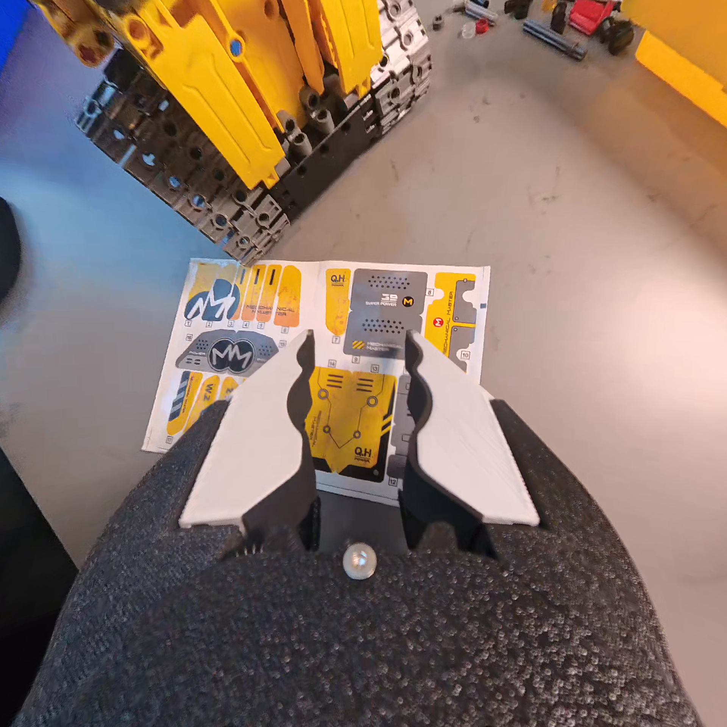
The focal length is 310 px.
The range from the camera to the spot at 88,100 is 13.1 cm.
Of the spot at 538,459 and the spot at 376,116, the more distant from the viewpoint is the spot at 376,116.
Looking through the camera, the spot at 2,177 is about 27.3 cm away.
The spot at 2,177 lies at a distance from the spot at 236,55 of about 32.5 cm.
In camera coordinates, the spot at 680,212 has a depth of 14.7 cm.
